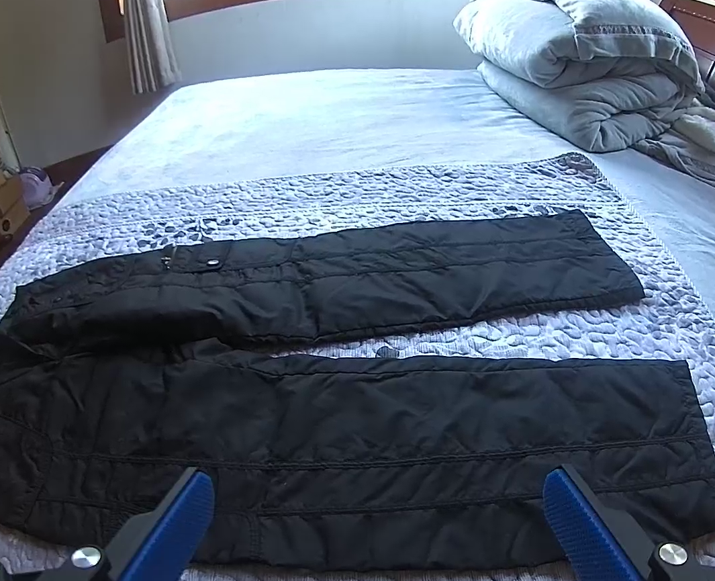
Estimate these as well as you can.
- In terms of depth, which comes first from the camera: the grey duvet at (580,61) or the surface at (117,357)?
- the surface at (117,357)
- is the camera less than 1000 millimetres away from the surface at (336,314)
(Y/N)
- Y
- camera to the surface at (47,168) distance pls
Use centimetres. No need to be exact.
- roughly 213 centimetres
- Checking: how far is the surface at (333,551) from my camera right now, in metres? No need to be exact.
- roughly 0.28 metres
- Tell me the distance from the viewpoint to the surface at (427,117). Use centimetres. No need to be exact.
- roughly 106 centimetres
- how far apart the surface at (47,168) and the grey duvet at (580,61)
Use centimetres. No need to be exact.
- roughly 295 centimetres
